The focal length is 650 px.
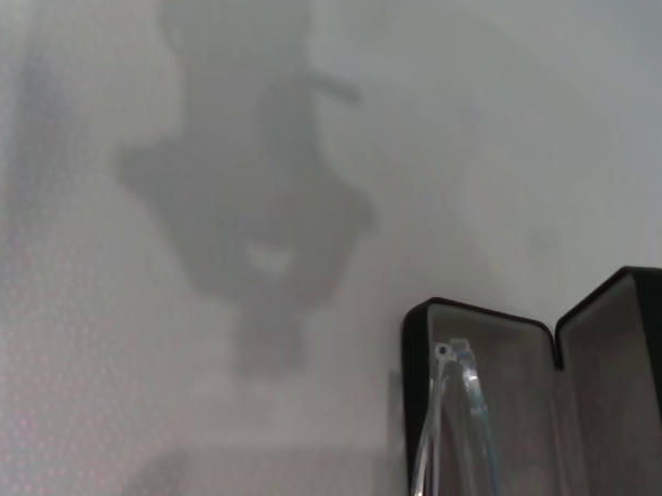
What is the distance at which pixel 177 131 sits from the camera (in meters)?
0.237

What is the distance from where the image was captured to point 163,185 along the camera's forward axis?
0.742ft

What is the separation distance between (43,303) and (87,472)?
0.164 ft

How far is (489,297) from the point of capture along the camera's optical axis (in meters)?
0.285

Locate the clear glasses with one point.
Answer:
(452, 418)

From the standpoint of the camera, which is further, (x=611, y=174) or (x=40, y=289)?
(x=611, y=174)

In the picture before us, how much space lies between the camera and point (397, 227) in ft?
0.896

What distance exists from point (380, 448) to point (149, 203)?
11.6 cm

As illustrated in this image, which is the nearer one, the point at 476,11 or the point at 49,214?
the point at 49,214

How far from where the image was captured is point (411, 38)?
0.326m

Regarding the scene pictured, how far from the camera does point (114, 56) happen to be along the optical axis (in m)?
0.234

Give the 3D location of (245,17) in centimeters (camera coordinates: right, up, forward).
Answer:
(-3.5, 9.5, 27.3)

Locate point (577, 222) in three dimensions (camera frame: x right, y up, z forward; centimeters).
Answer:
(12.6, 1.3, 33.7)

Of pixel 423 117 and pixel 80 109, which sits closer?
pixel 80 109

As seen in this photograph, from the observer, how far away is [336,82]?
0.940 ft

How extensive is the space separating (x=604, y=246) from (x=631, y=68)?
0.161m

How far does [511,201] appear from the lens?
0.316 meters

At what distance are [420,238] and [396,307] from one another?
36 millimetres
